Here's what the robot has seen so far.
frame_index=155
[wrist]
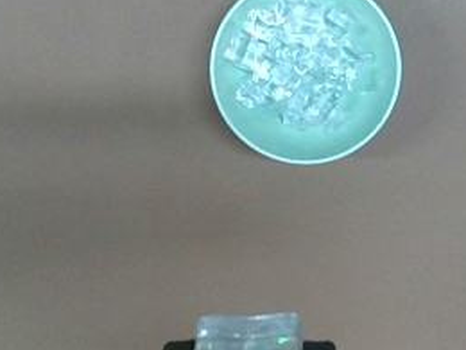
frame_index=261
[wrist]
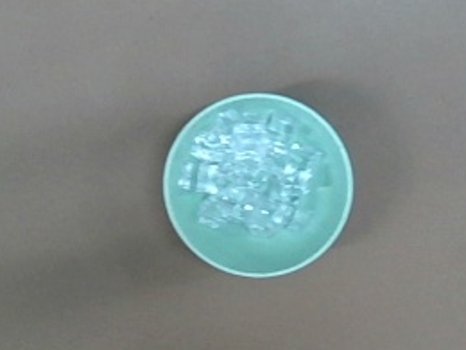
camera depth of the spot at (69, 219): 572 mm
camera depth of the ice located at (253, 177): 522 mm
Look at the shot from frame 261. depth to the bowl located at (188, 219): 523 mm
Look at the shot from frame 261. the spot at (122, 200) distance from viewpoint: 565 mm
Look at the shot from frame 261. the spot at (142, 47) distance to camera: 537 mm
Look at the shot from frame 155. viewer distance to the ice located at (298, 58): 504 mm
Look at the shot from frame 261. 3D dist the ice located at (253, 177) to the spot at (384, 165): 106 mm
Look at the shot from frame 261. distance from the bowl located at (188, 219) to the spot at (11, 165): 154 mm
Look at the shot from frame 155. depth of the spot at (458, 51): 516 mm
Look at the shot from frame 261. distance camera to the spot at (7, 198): 572 mm
